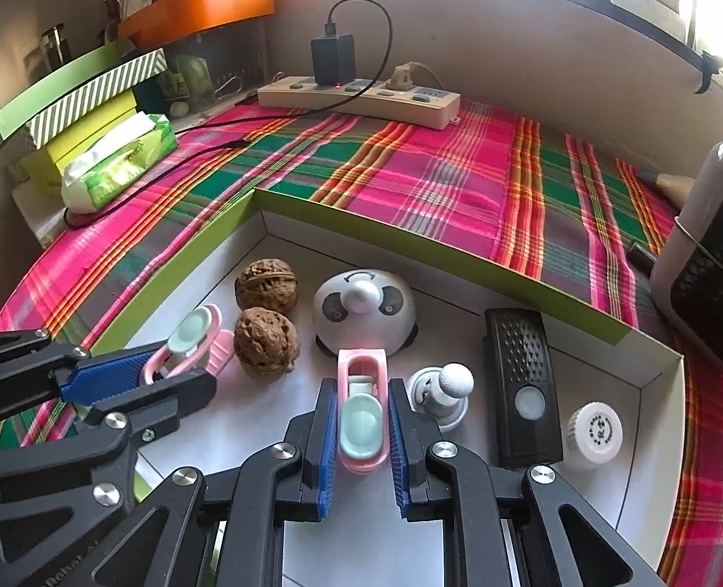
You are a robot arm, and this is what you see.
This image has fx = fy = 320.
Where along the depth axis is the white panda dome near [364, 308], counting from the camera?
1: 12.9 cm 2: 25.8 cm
1
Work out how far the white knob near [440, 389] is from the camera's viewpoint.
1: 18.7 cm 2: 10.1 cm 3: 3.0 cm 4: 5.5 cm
2
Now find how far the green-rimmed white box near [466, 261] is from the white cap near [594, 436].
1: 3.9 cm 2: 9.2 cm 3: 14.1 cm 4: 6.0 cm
2
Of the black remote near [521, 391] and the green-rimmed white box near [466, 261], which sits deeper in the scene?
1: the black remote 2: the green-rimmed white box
2
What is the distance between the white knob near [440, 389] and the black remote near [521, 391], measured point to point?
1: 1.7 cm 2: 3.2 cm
2
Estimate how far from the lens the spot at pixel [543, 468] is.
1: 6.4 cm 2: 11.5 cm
1
